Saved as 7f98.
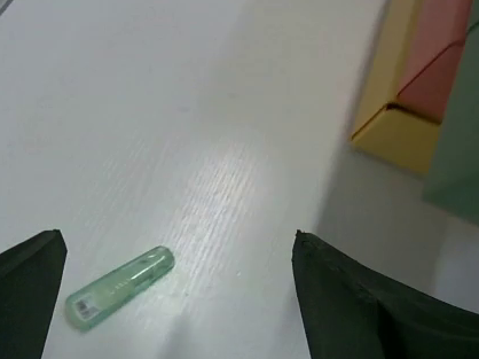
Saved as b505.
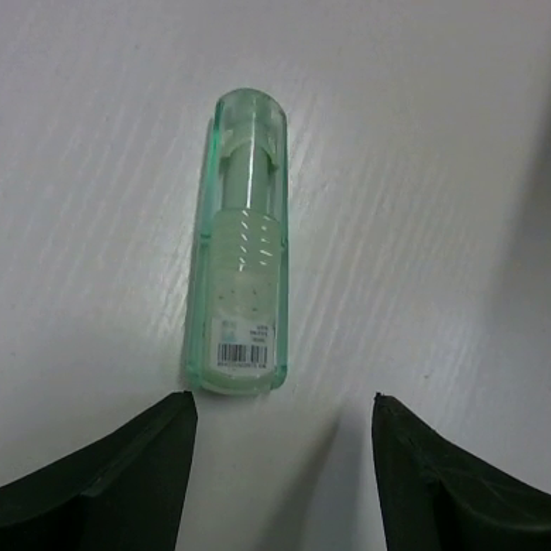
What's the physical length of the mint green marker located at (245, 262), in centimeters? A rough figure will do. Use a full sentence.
Lengthwise, the mint green marker located at (245, 262) comes in at around 9 cm.

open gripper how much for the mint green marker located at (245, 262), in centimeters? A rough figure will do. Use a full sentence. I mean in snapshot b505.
Side to side, the width of the mint green marker located at (245, 262) is about 3 cm.

